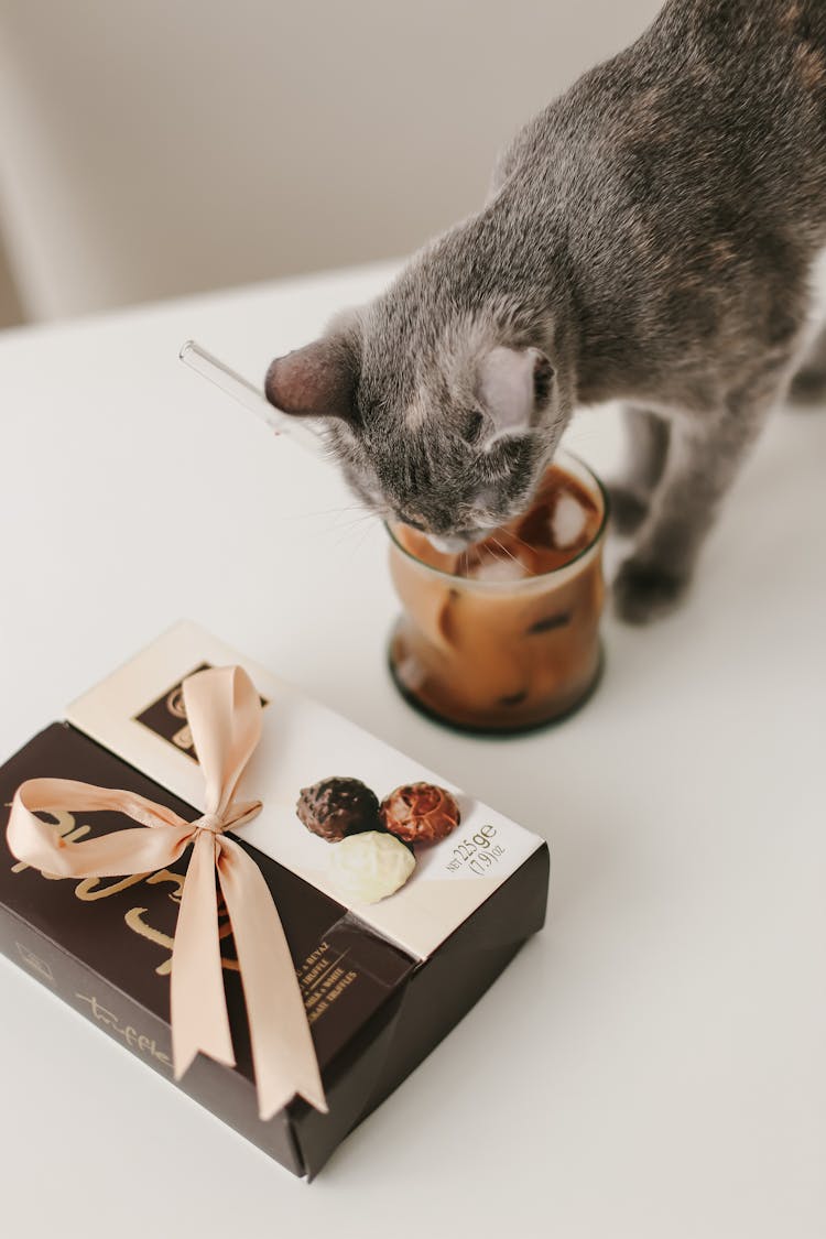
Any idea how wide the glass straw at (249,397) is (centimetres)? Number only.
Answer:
0.9
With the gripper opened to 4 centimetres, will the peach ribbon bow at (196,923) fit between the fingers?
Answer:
nope
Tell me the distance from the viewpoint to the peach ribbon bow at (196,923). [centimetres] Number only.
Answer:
73.7
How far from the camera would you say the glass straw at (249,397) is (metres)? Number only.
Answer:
0.813
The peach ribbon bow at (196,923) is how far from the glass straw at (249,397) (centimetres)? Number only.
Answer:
23.4
